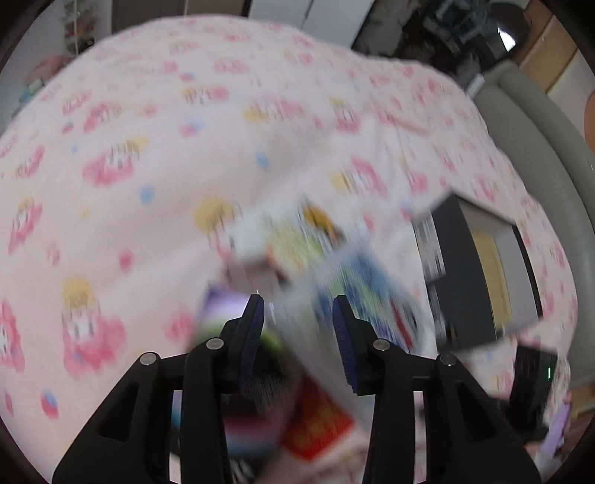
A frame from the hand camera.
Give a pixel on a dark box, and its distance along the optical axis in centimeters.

(464, 271), 24.7 cm

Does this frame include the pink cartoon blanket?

yes

